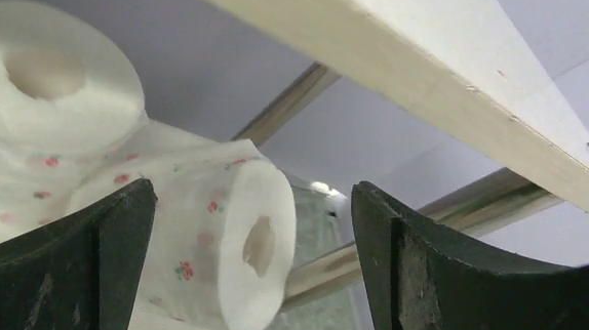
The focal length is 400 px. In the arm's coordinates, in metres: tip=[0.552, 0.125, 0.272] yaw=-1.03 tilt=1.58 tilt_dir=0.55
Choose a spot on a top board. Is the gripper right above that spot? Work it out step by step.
Top board: at (343, 19)
Where the gripper would land: (260, 184)
Offset right in the image: about -0.033 m (measured parallel to the ground, though from here the point appears right of the landing spot)
Offset up in the image: about -0.015 m (measured parallel to the ground, though from here the point appears above the landing spot)
Image right, in the arm's axes = (cos(yaw), sin(yaw)) = (cos(-1.03), sin(-1.03)) = (0.515, -0.857)
Image up, in the arm's axes = (-sin(yaw), cos(yaw)) = (0.857, 0.515)
Move = offset right * image right + offset up * image up = -0.033 * (0.515, -0.857) + (-0.015) * (0.857, 0.515) = (-0.030, 0.021) m
Target = tip + move = (0.552, 0.125) + (-0.030, 0.021) = (0.522, 0.146) m
Length of the move = sqrt((-0.030)^2 + 0.021^2) = 0.037 m
Lined up (within 0.02 m)? 0.037 >= 0.02, so no
